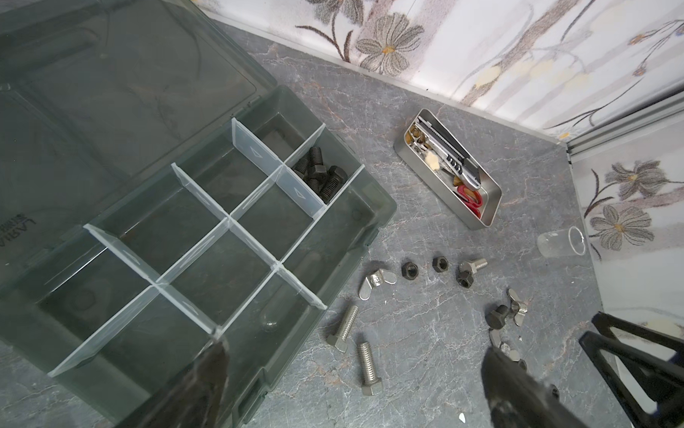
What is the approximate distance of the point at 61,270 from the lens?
0.748 feet

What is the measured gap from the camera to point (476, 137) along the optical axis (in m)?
0.486

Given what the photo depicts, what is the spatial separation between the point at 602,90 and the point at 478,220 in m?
0.420

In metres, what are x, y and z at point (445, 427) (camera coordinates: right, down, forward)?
(0.135, 0.259, 0.327)

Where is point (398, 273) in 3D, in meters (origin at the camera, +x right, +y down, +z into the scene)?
(0.080, 0.077, 0.353)

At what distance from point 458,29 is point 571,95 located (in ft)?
1.073

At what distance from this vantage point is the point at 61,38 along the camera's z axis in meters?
0.270

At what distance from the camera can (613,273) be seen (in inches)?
22.60

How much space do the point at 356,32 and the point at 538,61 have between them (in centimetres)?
33.5

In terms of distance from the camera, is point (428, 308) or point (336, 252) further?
point (428, 308)

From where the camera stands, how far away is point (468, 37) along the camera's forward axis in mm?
399

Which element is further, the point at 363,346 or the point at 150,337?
the point at 363,346

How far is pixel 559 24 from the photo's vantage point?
1.244 feet

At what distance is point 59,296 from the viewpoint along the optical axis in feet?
0.746

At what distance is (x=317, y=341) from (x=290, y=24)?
0.414m

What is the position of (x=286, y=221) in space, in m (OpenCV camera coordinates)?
(-0.066, 0.008, 0.311)

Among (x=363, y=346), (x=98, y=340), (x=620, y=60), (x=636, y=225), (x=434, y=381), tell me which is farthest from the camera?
(x=636, y=225)

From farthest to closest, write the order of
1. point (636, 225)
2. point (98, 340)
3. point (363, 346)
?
point (636, 225)
point (363, 346)
point (98, 340)

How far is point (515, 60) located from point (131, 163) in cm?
58.7

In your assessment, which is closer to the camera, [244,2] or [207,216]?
[207,216]

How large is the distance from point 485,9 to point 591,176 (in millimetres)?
542

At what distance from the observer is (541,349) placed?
421 millimetres

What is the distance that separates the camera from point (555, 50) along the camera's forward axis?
1.373 ft
